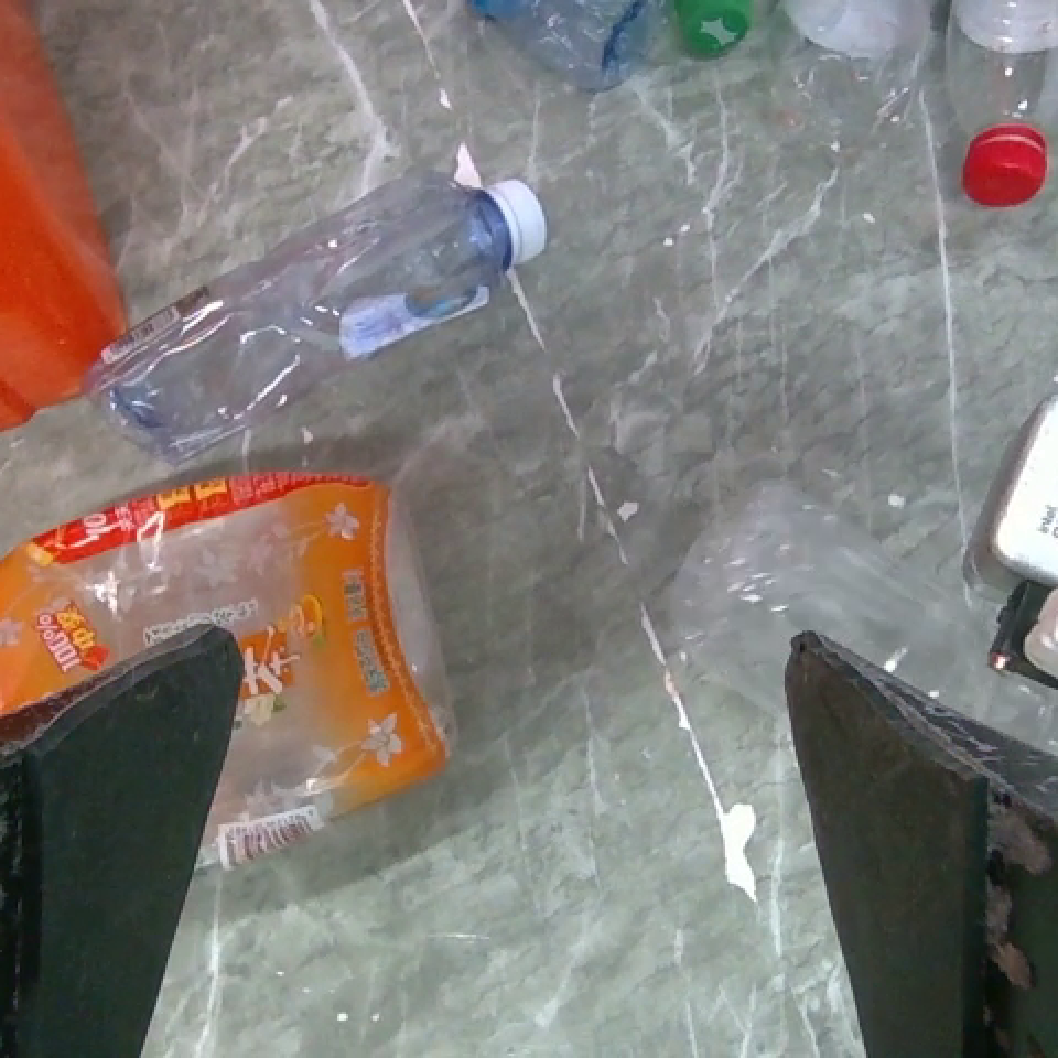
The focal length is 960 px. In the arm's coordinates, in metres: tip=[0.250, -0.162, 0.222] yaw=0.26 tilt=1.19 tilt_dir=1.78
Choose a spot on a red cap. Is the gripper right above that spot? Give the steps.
Red cap: pixel (1008, 155)
Spot straight below the gripper: (461, 749)
Offset right in the image ≈ 0.214 m
Offset up in the image ≈ 0.237 m
Image right, in the arm's axes = (cos(yaw), sin(yaw)) = (cos(0.26), sin(0.26)) = (0.966, 0.257)
Image up, in the arm's axes = (-sin(yaw), cos(yaw)) = (-0.257, 0.966)
Move = offset right × image right + offset up × image up = 0.214 × (0.966, 0.257) + 0.237 × (-0.257, 0.966) = (0.146, 0.284) m
Target = tip + move = (0.250, -0.162) + (0.146, 0.284) = (0.396, 0.122) m
Length of the move = √(0.146² + 0.284²) = 0.319 m
Lined up (within 0.02 m)? 0.319 ≥ 0.02, so no
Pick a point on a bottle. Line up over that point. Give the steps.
Bottle: pixel (391, 265)
Spot straight below the gripper: (461, 749)
Offset right in the image ≈ -0.032 m
Offset up in the image ≈ 0.166 m
Image right, in the arm's axes = (cos(yaw), sin(yaw)) = (cos(0.26), sin(0.26)) = (0.966, 0.257)
Image up, in the arm's axes = (-sin(yaw), cos(yaw)) = (-0.257, 0.966)
Move = offset right × image right + offset up × image up = -0.032 × (0.966, 0.257) + 0.166 × (-0.257, 0.966) = (-0.074, 0.152) m
Target = tip + move = (0.250, -0.162) + (-0.074, 0.152) = (0.176, -0.010) m
Length of the move = √((-0.074)² + 0.152²) = 0.169 m
Lined up before moving (within 0.02 m)? 0.169 ≥ 0.02, so no
